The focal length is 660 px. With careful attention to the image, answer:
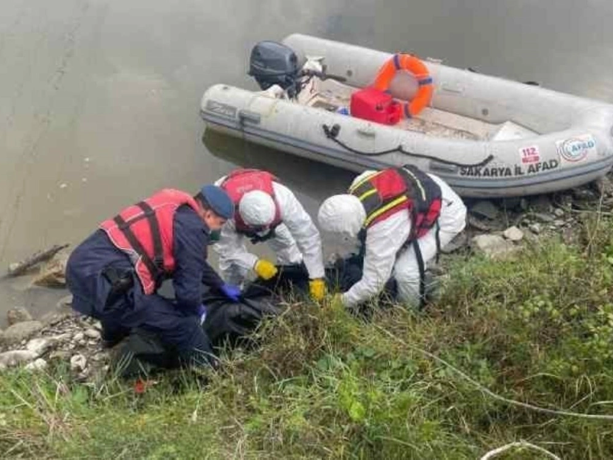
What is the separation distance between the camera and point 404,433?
243 cm

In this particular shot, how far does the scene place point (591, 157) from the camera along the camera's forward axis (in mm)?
4935

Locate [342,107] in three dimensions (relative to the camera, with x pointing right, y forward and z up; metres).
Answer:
(0.33, 5.99, 1.12)

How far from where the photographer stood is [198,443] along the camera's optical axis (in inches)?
94.9

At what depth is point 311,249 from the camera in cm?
384

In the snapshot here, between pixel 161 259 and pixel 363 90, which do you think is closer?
pixel 161 259

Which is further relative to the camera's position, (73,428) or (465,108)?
(465,108)

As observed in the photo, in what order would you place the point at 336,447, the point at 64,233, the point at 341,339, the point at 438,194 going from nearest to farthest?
the point at 336,447 → the point at 341,339 → the point at 438,194 → the point at 64,233

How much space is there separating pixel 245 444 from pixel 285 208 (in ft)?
5.10

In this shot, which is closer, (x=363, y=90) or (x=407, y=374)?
(x=407, y=374)

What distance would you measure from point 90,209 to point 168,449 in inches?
134

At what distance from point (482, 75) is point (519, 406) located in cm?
407

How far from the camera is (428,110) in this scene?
5.96 meters

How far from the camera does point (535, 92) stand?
18.5 ft

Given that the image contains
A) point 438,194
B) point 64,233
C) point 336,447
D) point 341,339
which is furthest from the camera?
point 64,233

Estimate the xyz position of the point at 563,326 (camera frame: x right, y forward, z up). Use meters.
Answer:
(1.10, 2.80, -0.41)

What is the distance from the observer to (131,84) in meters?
6.71

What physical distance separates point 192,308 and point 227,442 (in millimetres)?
919

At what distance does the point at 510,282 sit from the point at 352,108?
9.43 feet

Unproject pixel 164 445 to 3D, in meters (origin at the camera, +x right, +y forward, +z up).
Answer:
(-0.50, 2.35, -0.76)

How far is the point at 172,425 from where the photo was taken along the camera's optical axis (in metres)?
2.56

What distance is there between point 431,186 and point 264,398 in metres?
1.55

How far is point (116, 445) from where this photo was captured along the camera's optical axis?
2372 millimetres
